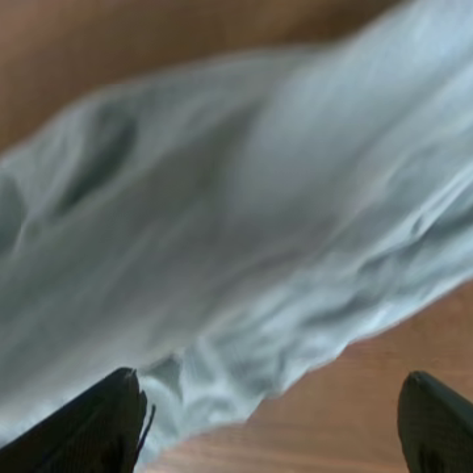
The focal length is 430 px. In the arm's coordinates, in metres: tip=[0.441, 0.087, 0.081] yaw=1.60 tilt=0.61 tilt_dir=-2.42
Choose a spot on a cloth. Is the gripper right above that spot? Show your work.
Cloth: at (287, 225)
Spot straight below the gripper: (356, 326)
Gap right in the picture ≈ -0.028 m
Gap up in the picture ≈ 0.041 m
Picture right, in the arm's axes = (cos(yaw), sin(yaw)) = (cos(1.60), sin(1.60)) = (-0.029, 1.000)
Picture up, in the arm's axes = (-sin(yaw), cos(yaw)) = (-1.000, -0.029)
Move = gap right * picture right + gap up * picture up = -0.028 * (-0.029, 1.000) + 0.041 * (-1.000, -0.029) = (-0.040, -0.029) m
Target = tip + move = (0.441, 0.087) + (-0.040, -0.029) = (0.401, 0.058) m
Length of the move = sqrt((-0.040)^2 + (-0.029)^2) = 0.049 m
Lined up (within 0.02 m)? 0.049 >= 0.02, so no
